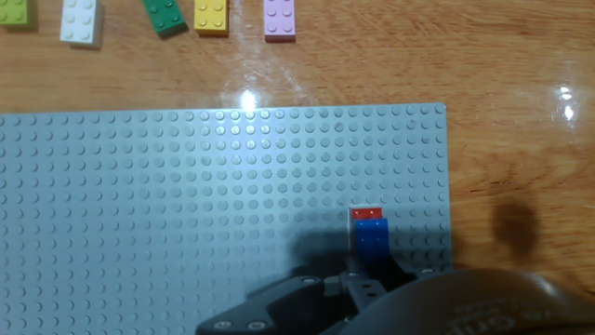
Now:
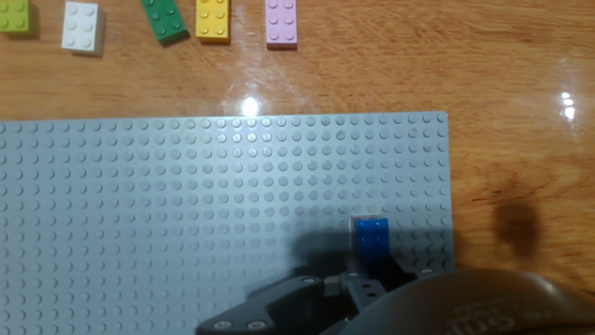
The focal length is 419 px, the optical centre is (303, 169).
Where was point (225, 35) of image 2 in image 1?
[223, 27]
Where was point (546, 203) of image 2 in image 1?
[543, 193]
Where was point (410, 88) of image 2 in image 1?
[408, 80]
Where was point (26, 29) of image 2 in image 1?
[25, 21]
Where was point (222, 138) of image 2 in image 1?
[221, 130]
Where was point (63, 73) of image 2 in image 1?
[62, 66]
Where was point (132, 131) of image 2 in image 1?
[131, 123]
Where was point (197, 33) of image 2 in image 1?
[195, 26]
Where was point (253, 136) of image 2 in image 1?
[251, 128]
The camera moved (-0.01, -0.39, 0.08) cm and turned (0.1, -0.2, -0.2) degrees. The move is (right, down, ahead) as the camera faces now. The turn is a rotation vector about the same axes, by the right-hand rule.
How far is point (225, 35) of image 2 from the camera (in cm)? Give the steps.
Same point in image 1: (223, 27)
Lens distortion: small
Without the rotation = (223, 27) rotated by (-0.1, 0.2, 0.2) degrees = (225, 28)
Parallax in y = 28 - 35 = -7 px, too small to triangulate
Depth ≈ 21.8 cm
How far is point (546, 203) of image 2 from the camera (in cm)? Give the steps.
Same point in image 1: (543, 193)
Lens distortion: small
Without the rotation = (543, 193) rotated by (-0.1, 0.2, 0.2) degrees = (545, 195)
Parallax in y = 195 - 203 = -8 px, too small to triangulate
Depth ≈ 23.6 cm
